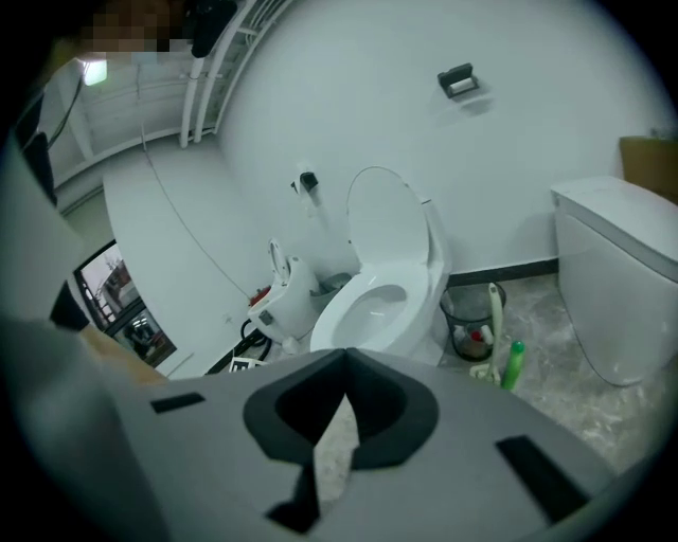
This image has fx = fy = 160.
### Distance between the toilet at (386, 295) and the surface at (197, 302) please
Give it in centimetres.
184.3 centimetres.

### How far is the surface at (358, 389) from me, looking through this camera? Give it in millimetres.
87 millimetres.

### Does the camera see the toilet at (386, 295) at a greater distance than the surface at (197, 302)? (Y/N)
N.

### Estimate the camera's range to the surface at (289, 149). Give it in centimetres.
107.2 centimetres.

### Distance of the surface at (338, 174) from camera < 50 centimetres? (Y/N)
N.

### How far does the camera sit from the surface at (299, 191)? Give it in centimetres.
105.5 centimetres.

